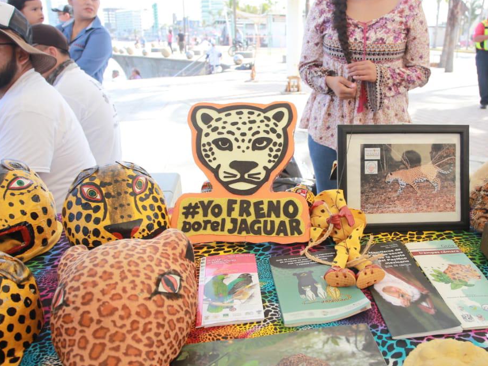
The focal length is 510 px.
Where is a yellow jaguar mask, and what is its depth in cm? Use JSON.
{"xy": [0, 211], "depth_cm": 82.3}
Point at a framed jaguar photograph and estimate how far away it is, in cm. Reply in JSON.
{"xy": [406, 175], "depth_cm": 108.1}
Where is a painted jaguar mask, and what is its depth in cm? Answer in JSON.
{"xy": [124, 313], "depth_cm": 62.3}
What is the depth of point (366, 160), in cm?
106.6
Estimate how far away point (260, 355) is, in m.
0.70
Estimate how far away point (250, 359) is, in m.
0.70
